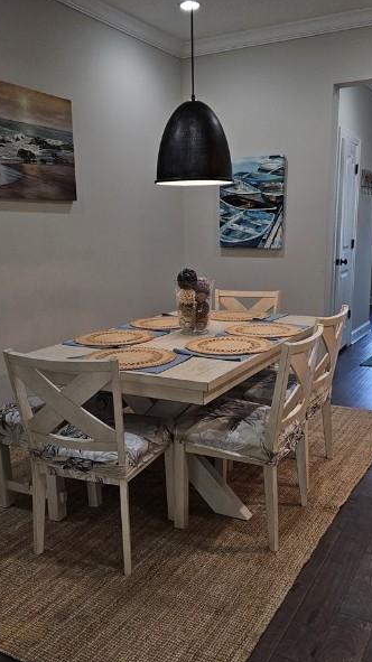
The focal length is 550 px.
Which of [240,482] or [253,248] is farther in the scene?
[253,248]

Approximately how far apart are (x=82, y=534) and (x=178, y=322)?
3.93 ft

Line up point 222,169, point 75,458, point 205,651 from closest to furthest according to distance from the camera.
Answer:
1. point 205,651
2. point 75,458
3. point 222,169

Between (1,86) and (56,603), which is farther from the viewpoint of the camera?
(1,86)

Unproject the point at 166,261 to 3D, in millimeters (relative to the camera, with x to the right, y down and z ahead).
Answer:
(-167, -593, 4736)

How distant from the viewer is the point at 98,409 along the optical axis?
255 cm

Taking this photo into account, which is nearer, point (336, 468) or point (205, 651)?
point (205, 651)

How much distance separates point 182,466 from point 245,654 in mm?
827

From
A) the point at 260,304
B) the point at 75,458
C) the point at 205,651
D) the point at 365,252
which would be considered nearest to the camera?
the point at 205,651

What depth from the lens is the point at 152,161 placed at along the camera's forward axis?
4450 mm

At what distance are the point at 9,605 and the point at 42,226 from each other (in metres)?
2.21

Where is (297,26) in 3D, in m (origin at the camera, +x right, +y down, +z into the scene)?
(0.82, -2.23, 4.12)

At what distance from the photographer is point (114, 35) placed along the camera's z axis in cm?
394

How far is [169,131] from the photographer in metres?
2.52

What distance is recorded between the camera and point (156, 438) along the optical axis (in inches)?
88.4

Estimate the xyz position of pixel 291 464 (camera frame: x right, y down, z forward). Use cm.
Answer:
(59, 75, 305)

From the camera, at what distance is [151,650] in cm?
170

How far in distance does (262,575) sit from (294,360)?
835 mm

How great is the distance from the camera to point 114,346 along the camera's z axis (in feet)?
8.38

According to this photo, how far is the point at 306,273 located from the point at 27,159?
7.55ft

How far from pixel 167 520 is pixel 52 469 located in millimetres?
635

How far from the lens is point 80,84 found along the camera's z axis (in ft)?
12.0

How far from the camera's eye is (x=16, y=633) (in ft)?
5.81
